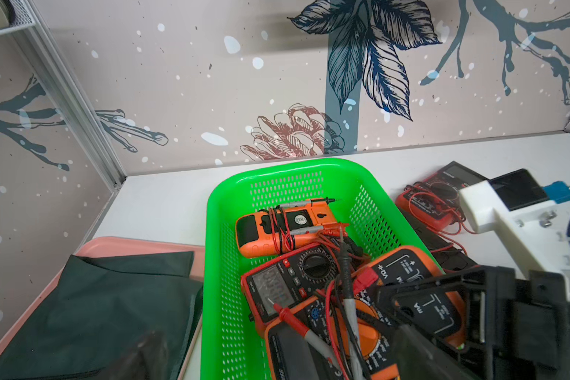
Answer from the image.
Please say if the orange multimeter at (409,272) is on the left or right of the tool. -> Right.
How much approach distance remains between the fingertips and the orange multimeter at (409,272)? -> Around 0.095 m.
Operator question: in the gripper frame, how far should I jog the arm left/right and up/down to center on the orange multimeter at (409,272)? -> Right: 0.107 m; down: 0.056 m.
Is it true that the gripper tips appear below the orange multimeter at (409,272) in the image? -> Yes.
